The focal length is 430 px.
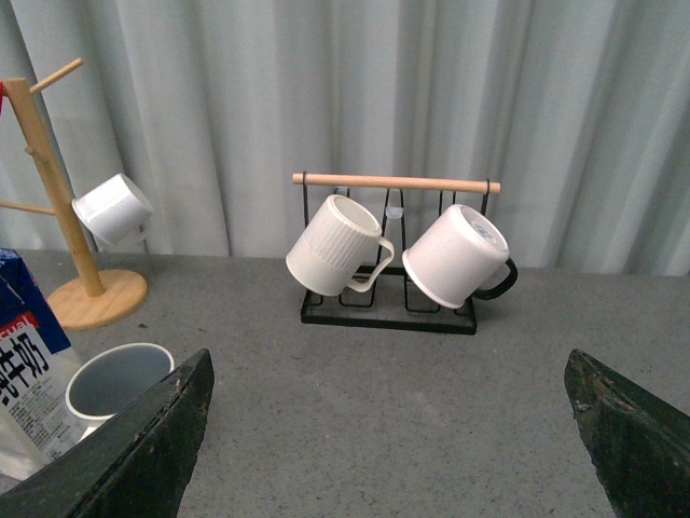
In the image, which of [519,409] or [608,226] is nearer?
[519,409]

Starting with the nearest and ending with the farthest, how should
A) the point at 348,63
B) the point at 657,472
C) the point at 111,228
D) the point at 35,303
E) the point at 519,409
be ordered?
the point at 657,472, the point at 35,303, the point at 519,409, the point at 111,228, the point at 348,63

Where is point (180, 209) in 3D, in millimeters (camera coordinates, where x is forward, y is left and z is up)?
(665, 256, 84)

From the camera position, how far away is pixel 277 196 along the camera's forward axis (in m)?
0.65

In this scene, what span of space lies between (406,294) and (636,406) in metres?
0.53

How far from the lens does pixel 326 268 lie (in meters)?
0.49

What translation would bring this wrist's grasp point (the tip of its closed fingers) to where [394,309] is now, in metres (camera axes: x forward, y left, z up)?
(0.479, -0.057, -0.038)

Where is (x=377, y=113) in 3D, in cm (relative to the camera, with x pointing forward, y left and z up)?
(58.7, -4.4, 20.6)

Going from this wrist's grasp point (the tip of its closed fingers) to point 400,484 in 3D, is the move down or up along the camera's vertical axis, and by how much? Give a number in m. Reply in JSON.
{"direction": "down", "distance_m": 0.168}

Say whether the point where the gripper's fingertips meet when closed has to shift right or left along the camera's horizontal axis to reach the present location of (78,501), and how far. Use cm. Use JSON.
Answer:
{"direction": "left", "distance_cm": 4.4}

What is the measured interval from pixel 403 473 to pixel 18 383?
1.038 ft

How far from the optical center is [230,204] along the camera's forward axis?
0.68 meters

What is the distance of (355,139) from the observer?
0.62 meters

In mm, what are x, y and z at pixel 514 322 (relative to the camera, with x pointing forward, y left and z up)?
(564, -223, -76)

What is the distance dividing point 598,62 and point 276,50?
15.81 inches

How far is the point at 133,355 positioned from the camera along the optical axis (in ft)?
1.24

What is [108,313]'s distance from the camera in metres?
0.56

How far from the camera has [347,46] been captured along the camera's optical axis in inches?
22.12

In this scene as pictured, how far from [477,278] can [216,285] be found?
0.37 meters

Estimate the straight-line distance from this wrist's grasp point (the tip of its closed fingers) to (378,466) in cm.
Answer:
32.6

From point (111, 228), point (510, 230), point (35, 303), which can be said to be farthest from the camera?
point (510, 230)

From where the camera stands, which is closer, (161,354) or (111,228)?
(161,354)

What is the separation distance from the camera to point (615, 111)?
23.37 inches

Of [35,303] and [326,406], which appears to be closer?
[35,303]

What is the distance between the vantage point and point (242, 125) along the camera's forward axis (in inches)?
23.66

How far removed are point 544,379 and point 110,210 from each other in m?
0.55

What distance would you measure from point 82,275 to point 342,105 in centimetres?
42.6
